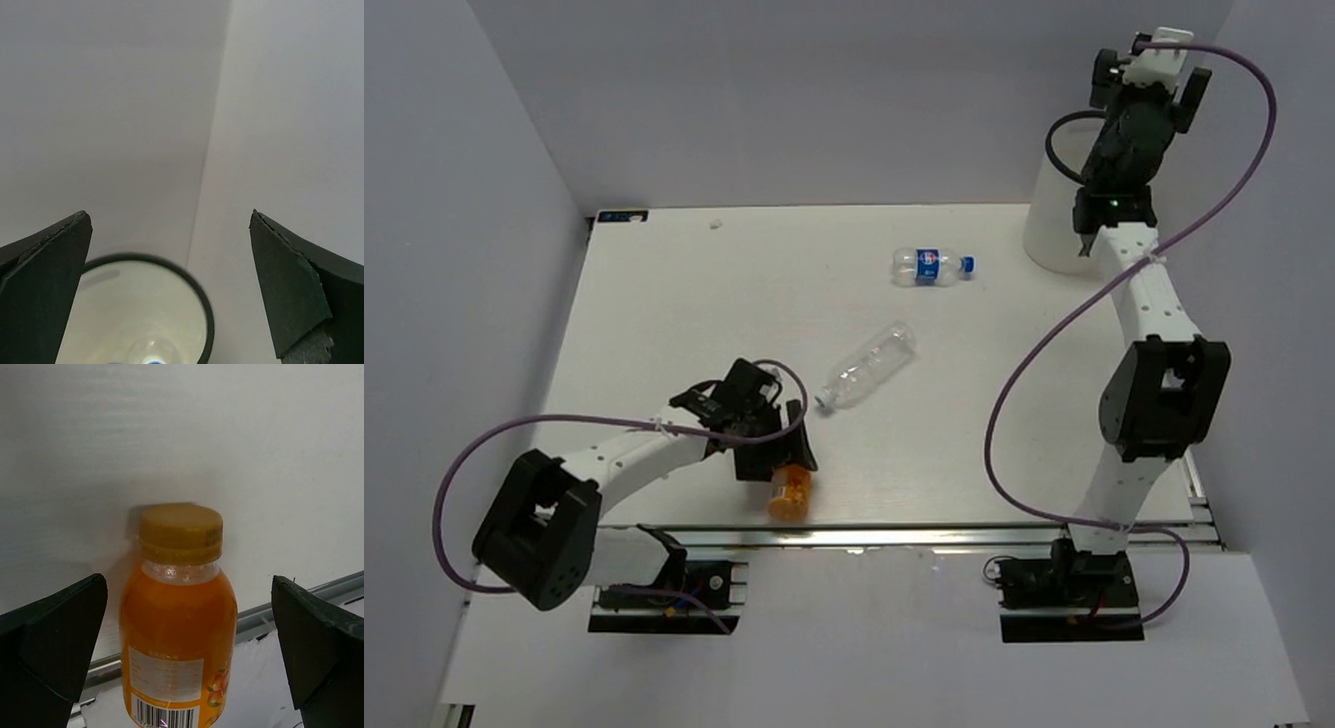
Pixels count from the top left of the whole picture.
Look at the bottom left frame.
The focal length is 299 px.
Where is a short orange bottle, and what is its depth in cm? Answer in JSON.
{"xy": [178, 629], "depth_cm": 13.5}
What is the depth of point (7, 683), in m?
0.073
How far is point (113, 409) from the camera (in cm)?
11.9
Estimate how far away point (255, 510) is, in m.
0.191
